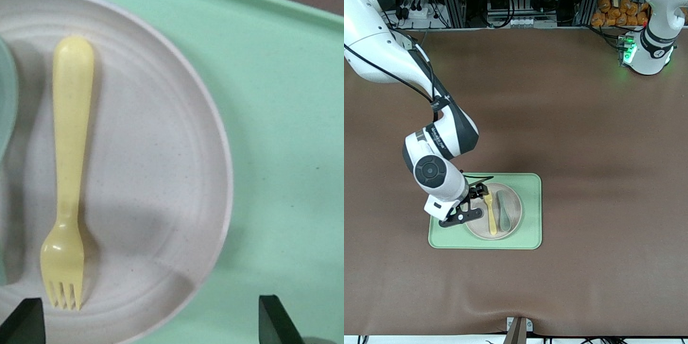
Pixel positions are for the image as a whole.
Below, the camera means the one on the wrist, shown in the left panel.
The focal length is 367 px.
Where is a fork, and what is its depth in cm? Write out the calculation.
Location: (70, 180)
Opposite edges: (60, 307), (74, 36)
Size in the image = sqrt((74 - 60)**2 + (307 - 36)**2) = 271 px
Real size ~ 15.8 cm
Depth = focal length * real size / size in the image = 367 * 15.8 / 271 = 21.4 cm
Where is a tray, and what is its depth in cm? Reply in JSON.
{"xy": [326, 130], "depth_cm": 20.2}
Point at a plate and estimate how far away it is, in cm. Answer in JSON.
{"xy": [145, 180], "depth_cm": 21.1}
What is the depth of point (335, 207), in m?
0.209
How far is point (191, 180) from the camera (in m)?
0.209
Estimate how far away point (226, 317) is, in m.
0.224
